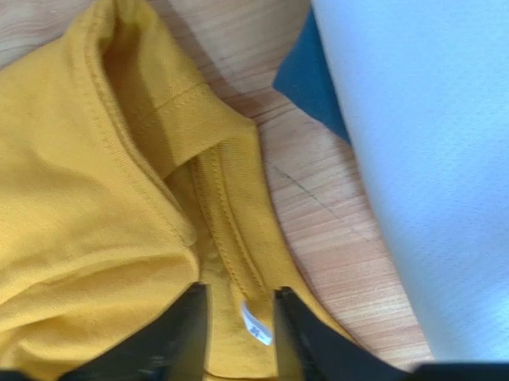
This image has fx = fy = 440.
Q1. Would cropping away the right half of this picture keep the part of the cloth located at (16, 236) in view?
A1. yes

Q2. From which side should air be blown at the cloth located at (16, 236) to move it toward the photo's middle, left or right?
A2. left

